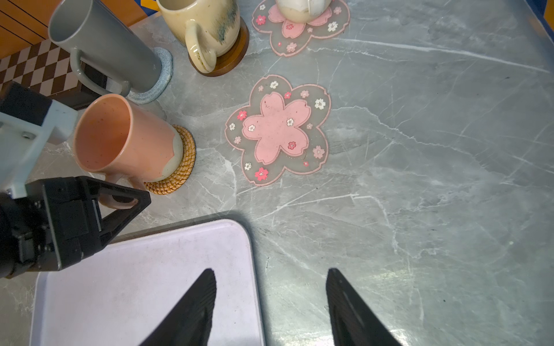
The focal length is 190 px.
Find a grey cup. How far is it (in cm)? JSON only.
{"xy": [85, 29], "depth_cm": 24.6}
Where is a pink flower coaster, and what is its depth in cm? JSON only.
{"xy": [272, 129], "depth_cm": 27.5}
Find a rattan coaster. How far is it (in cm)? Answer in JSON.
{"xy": [164, 186], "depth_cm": 30.0}
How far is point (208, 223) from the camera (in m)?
0.257
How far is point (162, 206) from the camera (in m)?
0.300
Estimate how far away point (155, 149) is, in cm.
24.4
